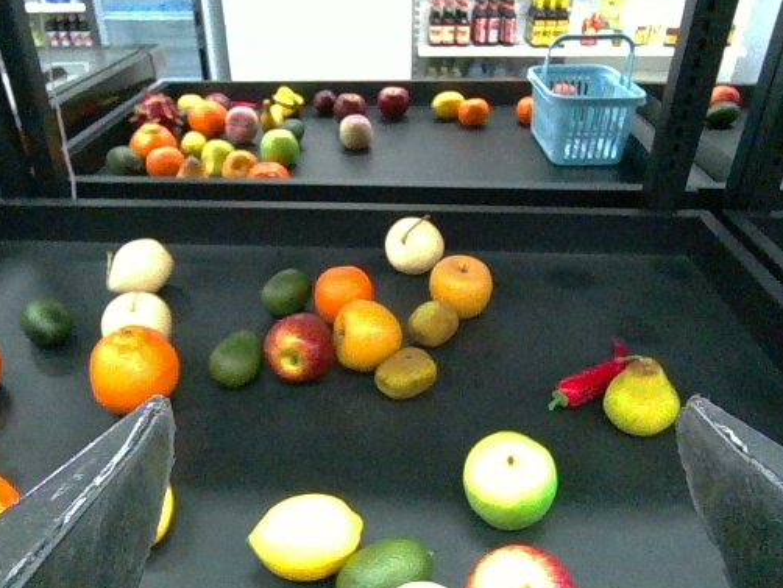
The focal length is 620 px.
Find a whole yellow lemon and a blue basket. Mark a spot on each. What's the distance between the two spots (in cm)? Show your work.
Whole yellow lemon: pixel (308, 535), depth ≈ 50.2 cm
Blue basket: pixel (585, 111), depth ≈ 130.6 cm
Offset in the image plane ≈ 76.0 cm
Depth offset = 130.6 - 50.2 = 80.4 cm
Total distance = √(offset in the image plane² + depth offset²) = √(76.0² + 80.4²) = 110.6 cm
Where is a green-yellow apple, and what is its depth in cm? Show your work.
Pixel: (510, 476)
Edge pixels: (510, 431), (510, 531)
Size in pixels = 531 - 431 = 100 px
True size ≈ 8.6 cm
Depth = focal length × true size / size in pixels = 620 × 8.6 / 100 = 53.3 cm
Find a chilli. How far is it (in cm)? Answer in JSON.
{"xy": [588, 382], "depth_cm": 69.6}
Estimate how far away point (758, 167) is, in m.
0.981
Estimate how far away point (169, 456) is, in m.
0.102
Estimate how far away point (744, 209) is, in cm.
102.1
